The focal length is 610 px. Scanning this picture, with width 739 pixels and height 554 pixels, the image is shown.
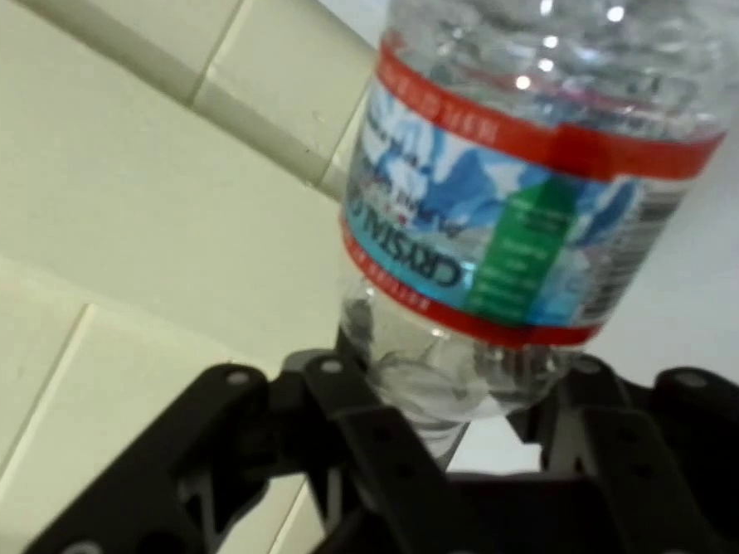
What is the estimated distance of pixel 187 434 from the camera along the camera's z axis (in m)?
0.100

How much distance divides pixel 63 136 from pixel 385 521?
226 mm

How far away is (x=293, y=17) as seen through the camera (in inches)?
11.86

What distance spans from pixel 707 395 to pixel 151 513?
10.2 cm

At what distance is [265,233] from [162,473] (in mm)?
219

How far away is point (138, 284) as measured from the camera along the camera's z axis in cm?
27.3

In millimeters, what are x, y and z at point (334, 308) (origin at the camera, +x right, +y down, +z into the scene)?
(-20, 17, 339)

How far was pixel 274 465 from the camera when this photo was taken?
119mm

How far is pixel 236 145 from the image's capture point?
0.931 ft

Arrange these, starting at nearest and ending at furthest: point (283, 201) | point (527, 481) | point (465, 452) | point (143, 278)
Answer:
point (527, 481)
point (143, 278)
point (283, 201)
point (465, 452)

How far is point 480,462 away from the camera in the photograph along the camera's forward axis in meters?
0.401

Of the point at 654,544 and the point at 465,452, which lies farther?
the point at 465,452

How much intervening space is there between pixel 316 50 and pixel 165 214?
11.8 cm

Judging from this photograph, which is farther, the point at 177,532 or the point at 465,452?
the point at 465,452

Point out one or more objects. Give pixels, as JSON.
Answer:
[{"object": "bottle", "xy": [522, 229]}]

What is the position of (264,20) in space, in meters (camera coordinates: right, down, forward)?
(-0.051, -0.126, 0.294)

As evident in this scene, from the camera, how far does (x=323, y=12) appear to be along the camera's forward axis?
31.0 cm

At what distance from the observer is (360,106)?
33.5 centimetres
